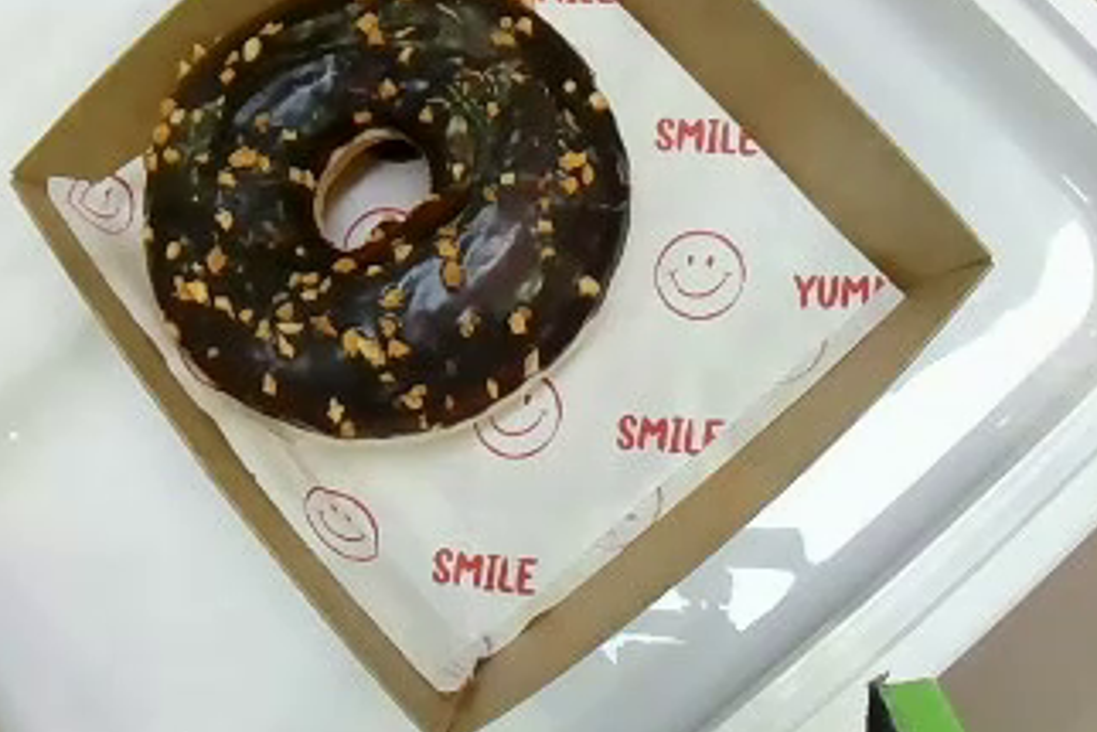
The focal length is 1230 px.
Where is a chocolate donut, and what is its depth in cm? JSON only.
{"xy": [400, 335], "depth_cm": 21.1}
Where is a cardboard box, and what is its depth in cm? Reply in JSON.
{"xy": [839, 158], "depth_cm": 22.5}
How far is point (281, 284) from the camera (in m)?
0.217
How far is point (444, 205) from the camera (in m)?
0.215
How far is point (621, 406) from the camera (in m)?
0.239
